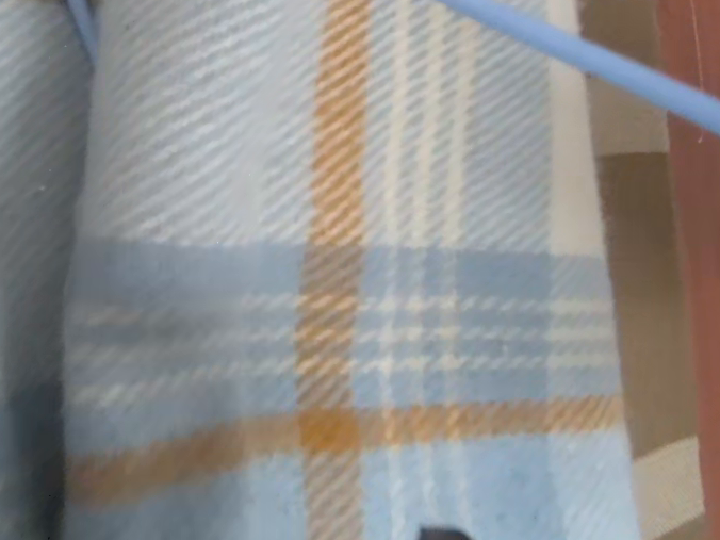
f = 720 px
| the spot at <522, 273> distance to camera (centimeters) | 17.0 |
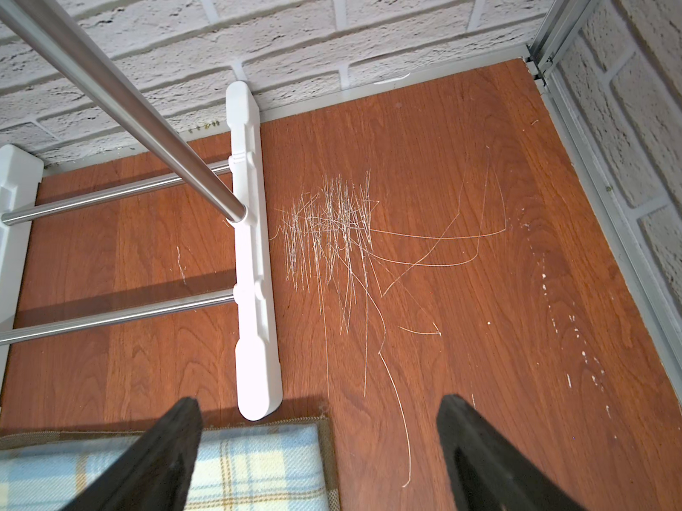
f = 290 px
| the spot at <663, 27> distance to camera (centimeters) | 26.6 |
